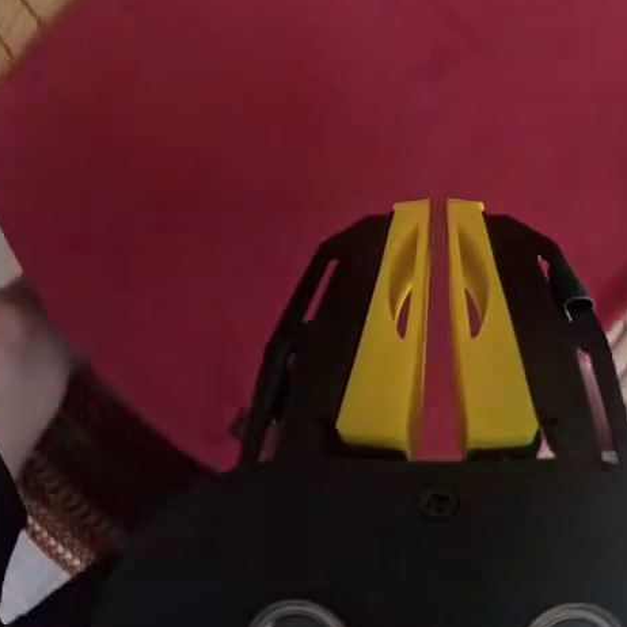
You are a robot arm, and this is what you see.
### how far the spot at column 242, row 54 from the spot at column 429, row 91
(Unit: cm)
10.7 cm

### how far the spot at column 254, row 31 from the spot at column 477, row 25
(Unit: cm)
12.6 cm

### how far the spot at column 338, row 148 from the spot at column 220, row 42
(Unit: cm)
9.5 cm

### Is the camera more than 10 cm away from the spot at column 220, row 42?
Yes

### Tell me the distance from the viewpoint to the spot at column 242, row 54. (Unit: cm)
17.9 cm

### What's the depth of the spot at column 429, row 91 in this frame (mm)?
164 mm

